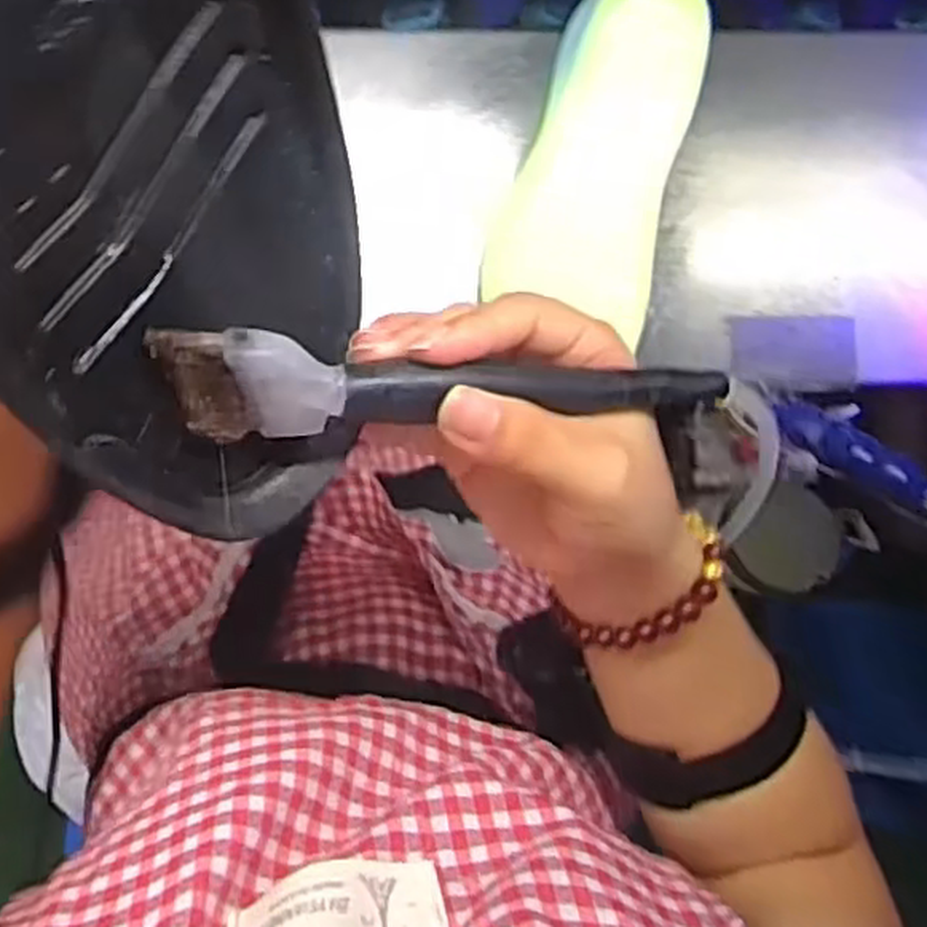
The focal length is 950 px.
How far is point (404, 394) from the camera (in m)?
0.257
